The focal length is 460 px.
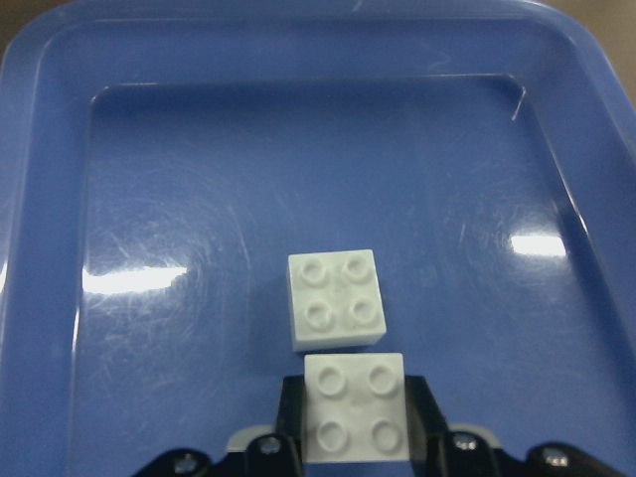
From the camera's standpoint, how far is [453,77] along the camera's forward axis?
242 millimetres

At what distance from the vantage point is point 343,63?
228mm

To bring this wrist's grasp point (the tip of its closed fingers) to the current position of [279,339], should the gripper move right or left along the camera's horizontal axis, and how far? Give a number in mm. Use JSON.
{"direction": "left", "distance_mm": 28}

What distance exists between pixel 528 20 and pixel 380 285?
0.15m

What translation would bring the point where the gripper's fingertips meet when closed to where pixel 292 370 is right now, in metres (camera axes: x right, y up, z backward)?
(-0.022, 0.010, -0.010)

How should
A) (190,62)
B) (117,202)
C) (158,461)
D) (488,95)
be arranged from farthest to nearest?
(488,95)
(190,62)
(117,202)
(158,461)

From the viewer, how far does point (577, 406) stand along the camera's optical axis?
0.18 m

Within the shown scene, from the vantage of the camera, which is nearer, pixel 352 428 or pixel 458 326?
pixel 352 428

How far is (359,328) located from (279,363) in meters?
0.03

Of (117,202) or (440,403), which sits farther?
(117,202)

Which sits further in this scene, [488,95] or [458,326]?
[488,95]

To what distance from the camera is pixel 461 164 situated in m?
0.22

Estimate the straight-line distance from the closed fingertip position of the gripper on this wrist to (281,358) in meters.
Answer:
0.03

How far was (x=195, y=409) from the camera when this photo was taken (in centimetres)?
16.1

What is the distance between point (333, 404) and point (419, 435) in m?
0.03

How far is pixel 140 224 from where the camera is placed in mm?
188

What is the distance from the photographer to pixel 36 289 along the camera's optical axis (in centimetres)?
15.8

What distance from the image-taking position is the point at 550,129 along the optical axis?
23.0 centimetres

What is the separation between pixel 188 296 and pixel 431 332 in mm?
96

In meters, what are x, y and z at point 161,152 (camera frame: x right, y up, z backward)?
(-0.072, 0.037, -0.204)

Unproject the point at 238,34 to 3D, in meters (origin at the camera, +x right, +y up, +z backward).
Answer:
(-0.039, 0.091, -0.208)

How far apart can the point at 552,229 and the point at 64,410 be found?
0.685 feet

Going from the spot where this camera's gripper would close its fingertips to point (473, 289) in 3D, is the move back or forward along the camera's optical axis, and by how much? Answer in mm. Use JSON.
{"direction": "forward", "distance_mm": 32}

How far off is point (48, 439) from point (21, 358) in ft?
0.09

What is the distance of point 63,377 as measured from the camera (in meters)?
0.16

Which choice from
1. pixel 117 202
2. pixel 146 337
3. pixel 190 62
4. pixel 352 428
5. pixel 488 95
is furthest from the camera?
pixel 488 95

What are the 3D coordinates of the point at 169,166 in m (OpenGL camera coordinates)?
(-0.068, 0.030, -0.201)
